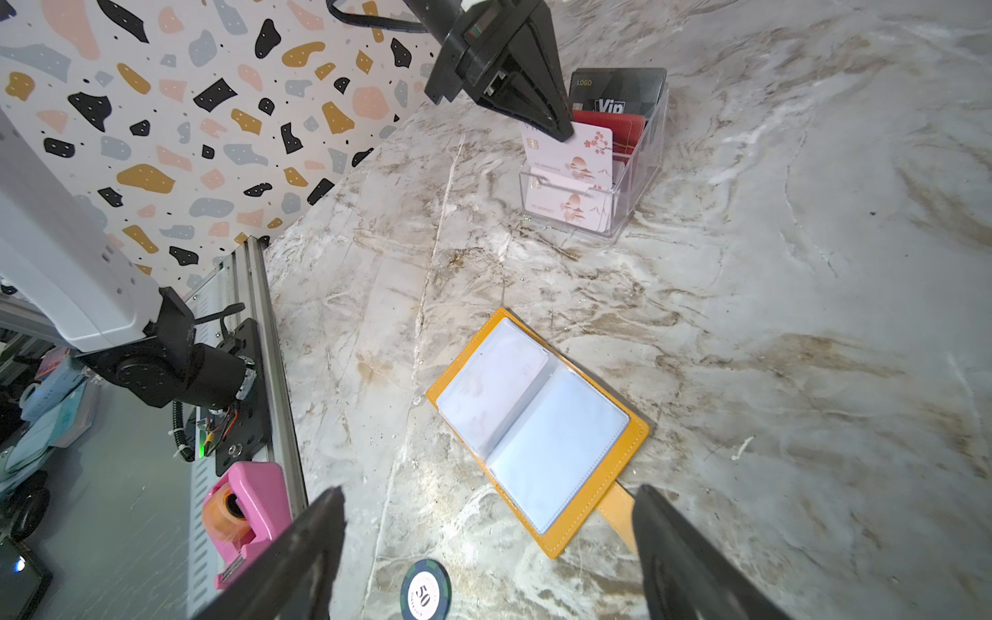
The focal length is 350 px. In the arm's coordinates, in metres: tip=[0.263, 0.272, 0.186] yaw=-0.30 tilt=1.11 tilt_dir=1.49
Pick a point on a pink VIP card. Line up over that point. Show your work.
Pink VIP card: pixel (580, 158)
Spot straight below the gripper: (590, 533)
Error right in the picture ≈ 0.047 m, after correcting for the viewing angle (in raw pixels, the point is left of the landing spot)
Error up in the picture ≈ 0.249 m
Picture right, in the arm's axes = (cos(yaw), sin(yaw)) = (cos(-0.30), sin(-0.30)) = (0.955, -0.296)
Picture up, in the arm's axes = (-sin(yaw), cos(yaw)) = (0.296, 0.955)
Move = error right × picture right + error up × picture up = 0.047 × (0.955, -0.296) + 0.249 × (0.296, 0.955) = (0.119, 0.224) m
Goal = tip + move = (0.263, 0.272) + (0.119, 0.224) = (0.382, 0.496) m
Distance to move = √(0.119² + 0.224²) = 0.254 m
Lined up to begin with (within 0.02 m)? 0.254 ≥ 0.02, so no
